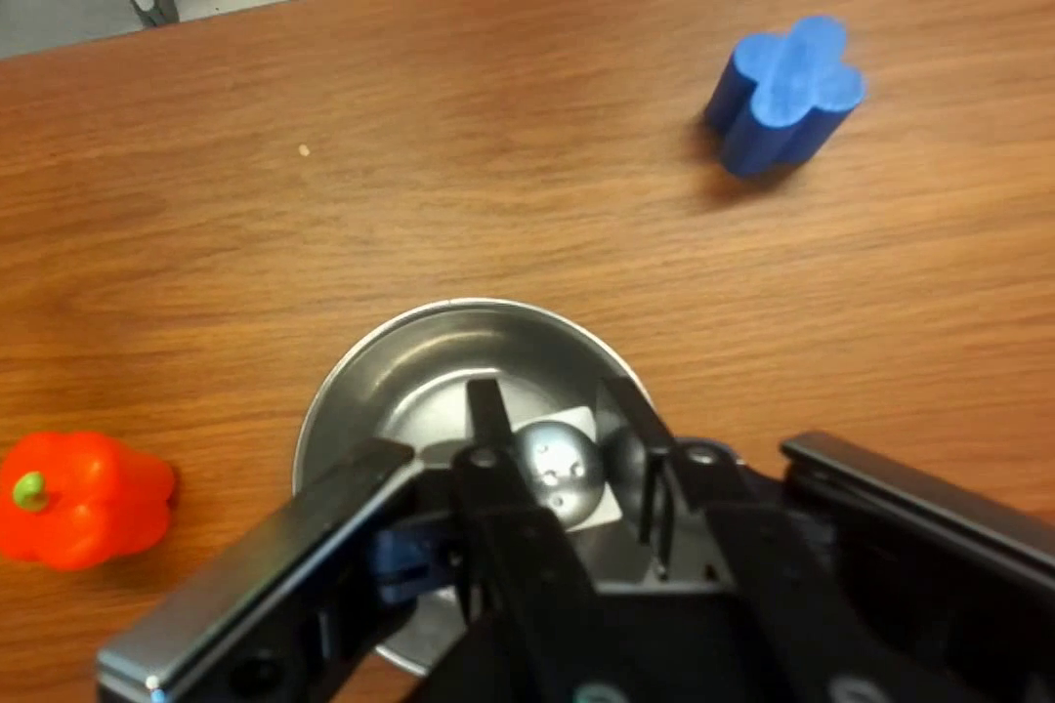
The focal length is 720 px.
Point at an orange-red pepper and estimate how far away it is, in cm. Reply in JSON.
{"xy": [77, 514], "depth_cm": 23.9}
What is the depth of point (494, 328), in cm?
25.0
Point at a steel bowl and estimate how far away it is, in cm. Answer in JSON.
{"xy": [390, 393], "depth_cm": 27.1}
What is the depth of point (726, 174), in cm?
28.3
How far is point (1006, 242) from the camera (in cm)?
26.5
